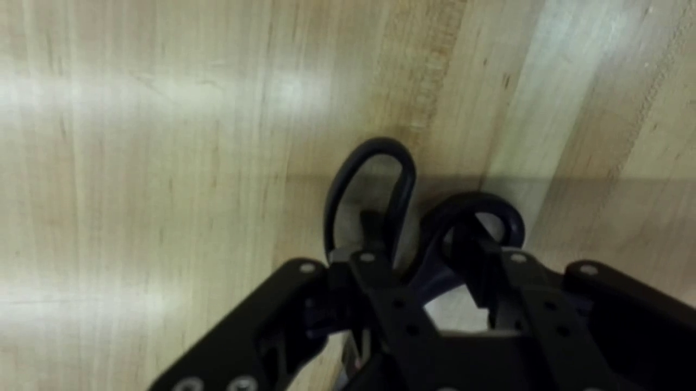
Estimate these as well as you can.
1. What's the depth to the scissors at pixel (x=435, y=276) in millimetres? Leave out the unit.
170
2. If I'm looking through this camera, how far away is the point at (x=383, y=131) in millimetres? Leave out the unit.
154
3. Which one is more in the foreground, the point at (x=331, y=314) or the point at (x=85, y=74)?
point at (x=331, y=314)
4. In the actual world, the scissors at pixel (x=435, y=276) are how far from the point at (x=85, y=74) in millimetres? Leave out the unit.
157
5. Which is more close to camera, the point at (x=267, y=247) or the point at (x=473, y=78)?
point at (x=473, y=78)
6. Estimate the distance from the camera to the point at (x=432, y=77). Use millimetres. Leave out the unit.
147
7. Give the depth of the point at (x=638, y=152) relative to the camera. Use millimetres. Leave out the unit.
158
